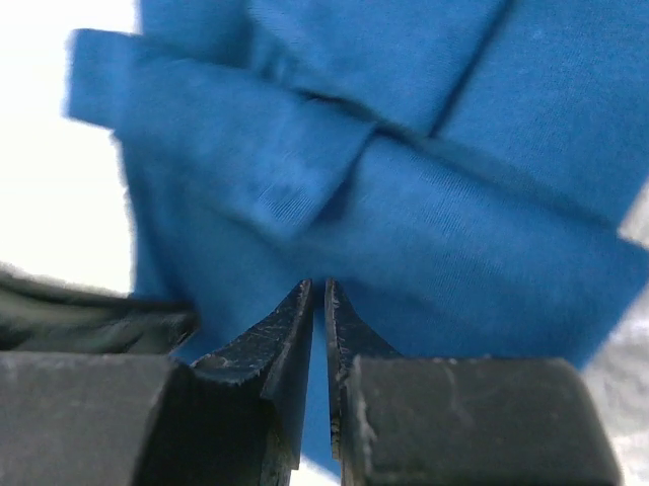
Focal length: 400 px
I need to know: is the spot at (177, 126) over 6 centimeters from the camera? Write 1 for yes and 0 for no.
1

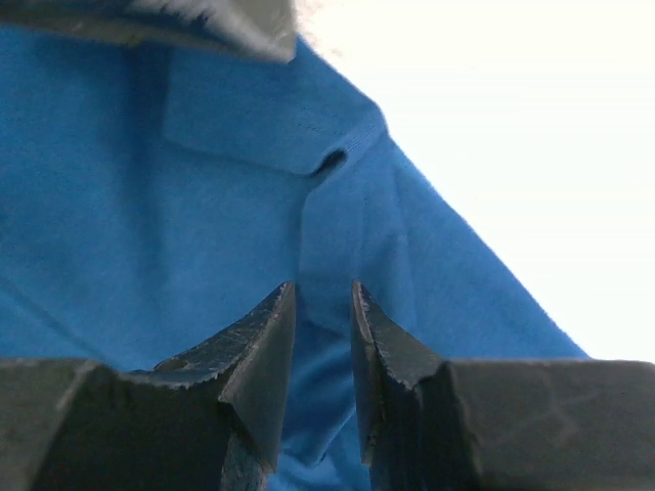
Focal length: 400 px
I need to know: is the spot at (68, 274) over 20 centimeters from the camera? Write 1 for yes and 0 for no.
0

